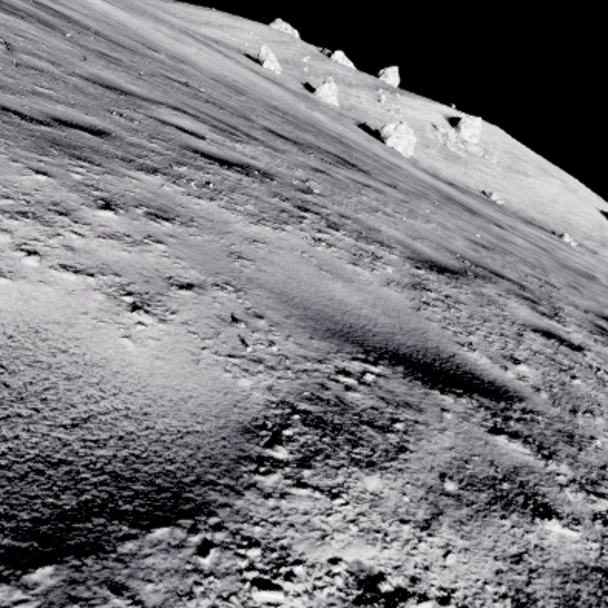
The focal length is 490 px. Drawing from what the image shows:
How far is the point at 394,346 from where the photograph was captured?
226cm

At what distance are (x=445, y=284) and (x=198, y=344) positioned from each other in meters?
2.85

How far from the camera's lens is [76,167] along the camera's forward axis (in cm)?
253

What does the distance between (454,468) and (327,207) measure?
11.4 feet

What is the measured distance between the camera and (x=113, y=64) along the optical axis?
749cm

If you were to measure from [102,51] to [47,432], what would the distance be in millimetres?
8874

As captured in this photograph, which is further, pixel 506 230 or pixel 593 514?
pixel 506 230

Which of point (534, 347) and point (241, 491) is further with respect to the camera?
point (534, 347)

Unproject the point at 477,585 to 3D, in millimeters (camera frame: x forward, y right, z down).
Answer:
(1170, 427, 693)

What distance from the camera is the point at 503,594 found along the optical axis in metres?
1.18

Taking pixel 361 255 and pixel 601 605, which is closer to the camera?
pixel 601 605

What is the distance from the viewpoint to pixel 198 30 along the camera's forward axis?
6695cm

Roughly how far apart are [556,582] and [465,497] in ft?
1.00

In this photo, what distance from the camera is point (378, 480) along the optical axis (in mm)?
1358

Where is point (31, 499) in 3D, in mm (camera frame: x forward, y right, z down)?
(921, -520, 374)

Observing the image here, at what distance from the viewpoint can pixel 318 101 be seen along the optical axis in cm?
4767

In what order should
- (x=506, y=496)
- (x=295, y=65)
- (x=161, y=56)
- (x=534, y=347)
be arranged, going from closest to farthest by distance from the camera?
1. (x=506, y=496)
2. (x=534, y=347)
3. (x=161, y=56)
4. (x=295, y=65)

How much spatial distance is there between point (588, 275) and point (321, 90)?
124 feet

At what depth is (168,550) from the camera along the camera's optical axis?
940mm

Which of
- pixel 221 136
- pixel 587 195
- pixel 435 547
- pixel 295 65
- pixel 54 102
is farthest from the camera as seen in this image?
pixel 587 195

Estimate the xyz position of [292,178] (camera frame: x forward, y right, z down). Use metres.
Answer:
(5.44, -0.12, -1.34)

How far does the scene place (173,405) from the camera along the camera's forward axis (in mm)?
1295

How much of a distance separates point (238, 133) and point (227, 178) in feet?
10.2
